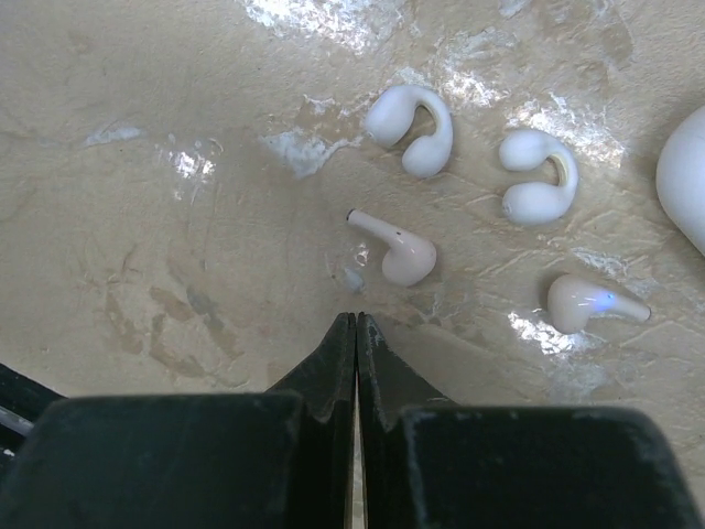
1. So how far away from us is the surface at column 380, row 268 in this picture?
14.9cm or so.
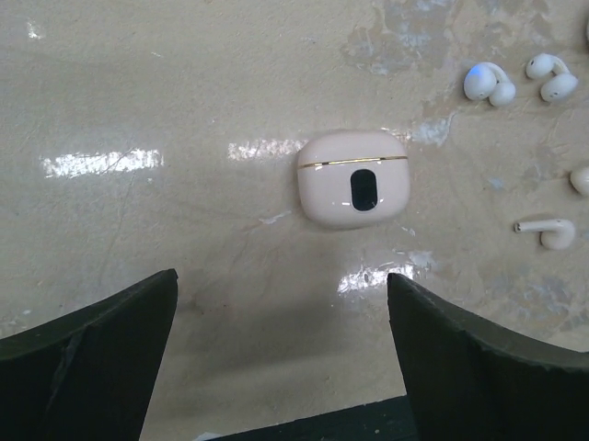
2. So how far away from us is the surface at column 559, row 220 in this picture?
19.5cm or so.
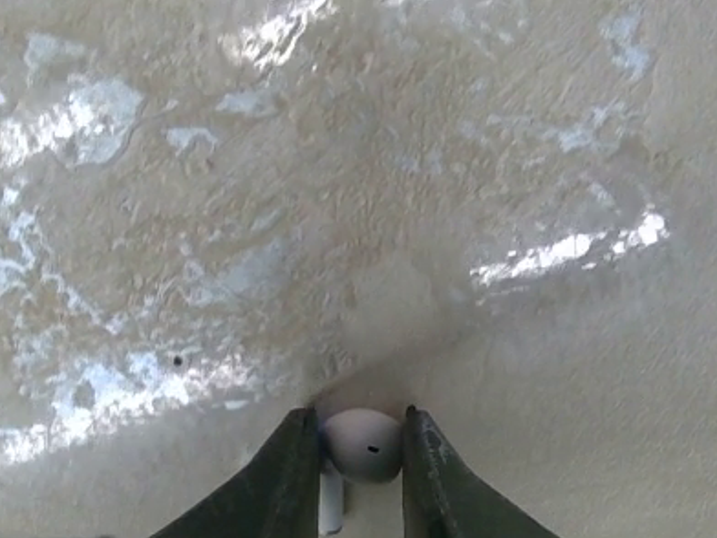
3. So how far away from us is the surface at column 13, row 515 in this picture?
15.6cm or so.
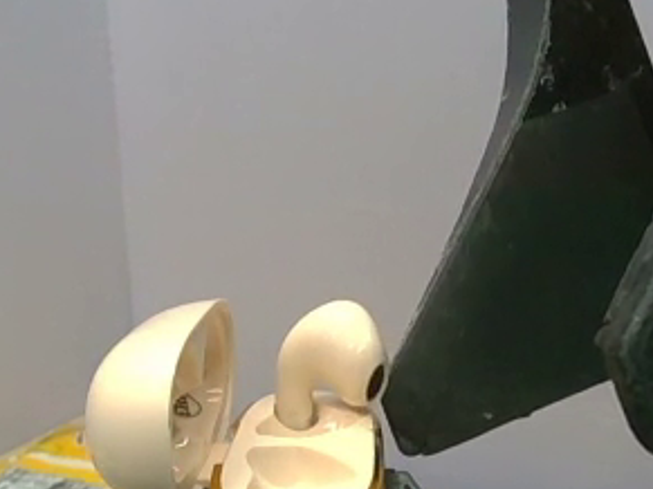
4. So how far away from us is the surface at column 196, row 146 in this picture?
86.9cm or so.
